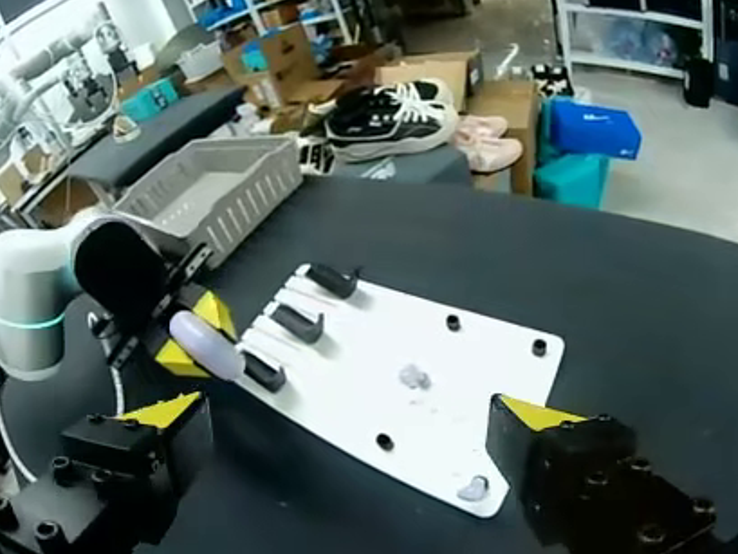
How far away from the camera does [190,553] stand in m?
0.242

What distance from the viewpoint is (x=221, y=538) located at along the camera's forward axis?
9.82 inches

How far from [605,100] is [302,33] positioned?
7.424 ft

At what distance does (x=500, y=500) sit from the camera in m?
0.221

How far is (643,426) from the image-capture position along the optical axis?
22.1cm

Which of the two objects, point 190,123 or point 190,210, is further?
point 190,123

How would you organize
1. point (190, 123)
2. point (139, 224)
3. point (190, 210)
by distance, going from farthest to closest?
point (190, 123)
point (190, 210)
point (139, 224)

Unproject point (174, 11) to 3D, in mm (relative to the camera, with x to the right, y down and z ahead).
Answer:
(-2480, -3409, 3541)

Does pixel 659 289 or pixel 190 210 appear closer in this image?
pixel 659 289

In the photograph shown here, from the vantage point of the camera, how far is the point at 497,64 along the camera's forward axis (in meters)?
2.760

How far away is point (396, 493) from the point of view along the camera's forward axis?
252 mm

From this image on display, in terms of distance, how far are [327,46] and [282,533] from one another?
358.6cm

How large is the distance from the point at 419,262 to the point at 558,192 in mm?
933

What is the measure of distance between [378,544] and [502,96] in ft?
4.315

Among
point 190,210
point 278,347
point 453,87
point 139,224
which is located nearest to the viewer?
point 278,347

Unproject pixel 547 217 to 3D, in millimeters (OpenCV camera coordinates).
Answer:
(206, -66, 400)

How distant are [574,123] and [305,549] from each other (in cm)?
135.7

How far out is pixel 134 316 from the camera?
27.1cm

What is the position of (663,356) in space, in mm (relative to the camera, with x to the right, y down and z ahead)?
(253, 71, 250)

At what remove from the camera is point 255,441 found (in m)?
0.311

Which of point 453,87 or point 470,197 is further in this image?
point 453,87

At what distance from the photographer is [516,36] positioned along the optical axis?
316.0cm

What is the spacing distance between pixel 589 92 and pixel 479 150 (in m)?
1.068
